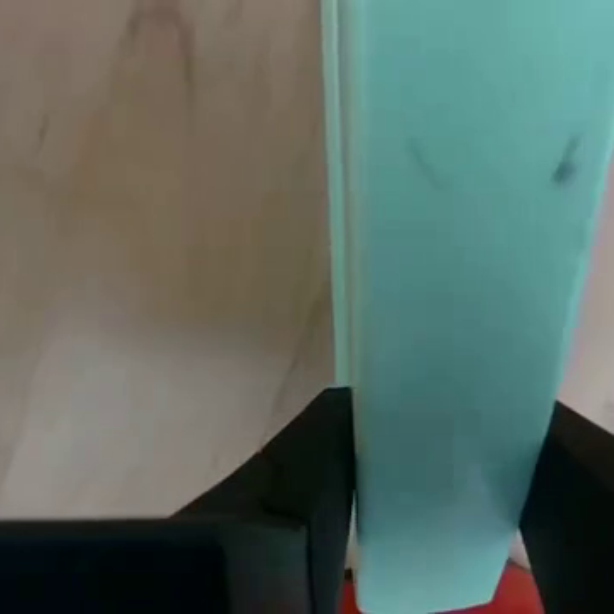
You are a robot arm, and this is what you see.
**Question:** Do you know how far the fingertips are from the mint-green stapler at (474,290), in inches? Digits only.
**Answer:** 2.0

